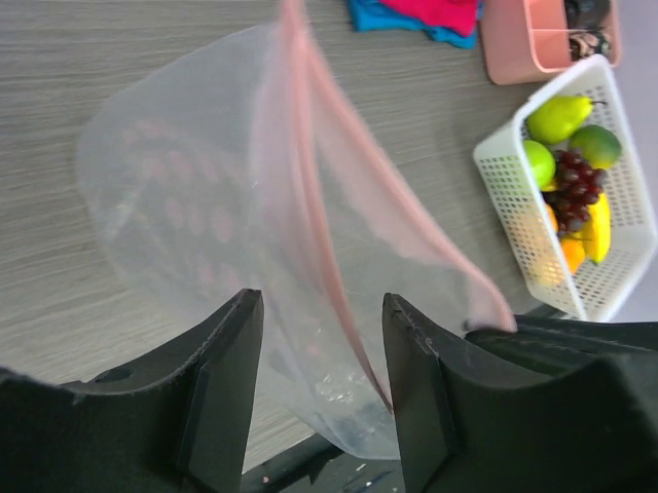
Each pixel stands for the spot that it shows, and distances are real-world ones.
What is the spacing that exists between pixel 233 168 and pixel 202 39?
0.436ft

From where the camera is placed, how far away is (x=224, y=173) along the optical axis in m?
0.415

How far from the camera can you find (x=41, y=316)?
340 mm

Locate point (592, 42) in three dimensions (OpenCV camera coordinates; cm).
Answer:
(40.0, -31.4, 60.8)

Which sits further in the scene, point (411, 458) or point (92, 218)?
point (92, 218)

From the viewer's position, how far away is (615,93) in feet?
1.977

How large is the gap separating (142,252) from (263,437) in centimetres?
23.5

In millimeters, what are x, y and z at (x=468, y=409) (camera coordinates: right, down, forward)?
(21, 25, 62)

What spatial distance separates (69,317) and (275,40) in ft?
1.142

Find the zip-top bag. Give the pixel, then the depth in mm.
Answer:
(176,205), 392 mm

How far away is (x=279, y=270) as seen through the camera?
44.5cm

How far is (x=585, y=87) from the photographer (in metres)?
0.615

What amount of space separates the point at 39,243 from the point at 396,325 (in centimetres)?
34.5

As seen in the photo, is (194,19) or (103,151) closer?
(103,151)

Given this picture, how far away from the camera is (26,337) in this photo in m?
0.334

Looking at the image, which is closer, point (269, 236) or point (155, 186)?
point (155, 186)

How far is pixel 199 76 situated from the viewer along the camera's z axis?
0.404m

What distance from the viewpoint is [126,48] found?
0.371 metres
